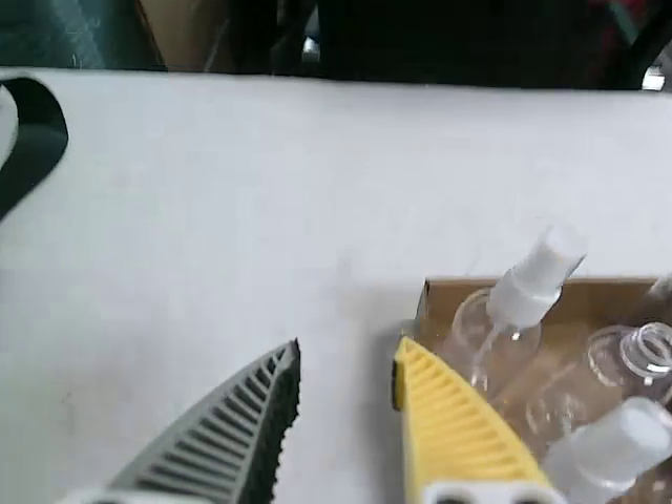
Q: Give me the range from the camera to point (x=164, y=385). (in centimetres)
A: 30 centimetres.
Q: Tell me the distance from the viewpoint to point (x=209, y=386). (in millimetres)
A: 302 millimetres.
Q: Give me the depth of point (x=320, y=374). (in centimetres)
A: 31 centimetres.
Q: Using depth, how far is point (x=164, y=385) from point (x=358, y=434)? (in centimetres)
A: 13 centimetres.
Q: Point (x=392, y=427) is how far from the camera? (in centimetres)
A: 29 centimetres.
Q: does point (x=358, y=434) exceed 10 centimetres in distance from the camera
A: Yes.
